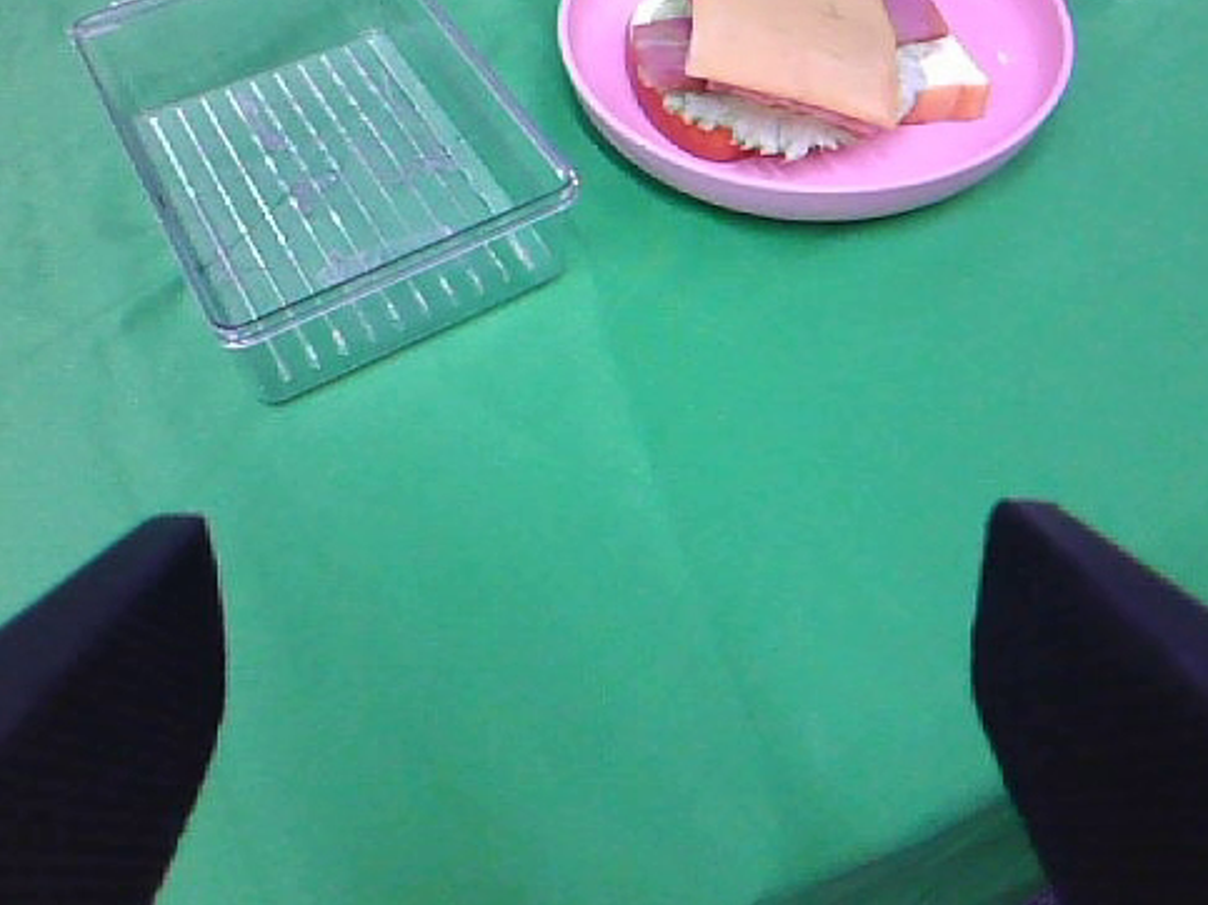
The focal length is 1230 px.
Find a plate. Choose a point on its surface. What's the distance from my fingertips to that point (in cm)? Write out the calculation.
Where the fingertips would meet: at (592, 594), depth ≈ 12.1 cm
Plate: at (1001, 1), depth ≈ 53.8 cm
Ahead = object depth - fingertip depth = 53.8 - 12.1 = 41.7 cm
Right of the fingertips ≈ 17.7 cm
Down from the fingertips ≈ -14.9 cm
Distance = √(ahead² + right² + down²) = √(41.7² + 17.7² + (-14.9)²) = 47.7 cm
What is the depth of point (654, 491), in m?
0.405
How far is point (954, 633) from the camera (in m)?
0.371
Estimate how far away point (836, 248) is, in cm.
47.1
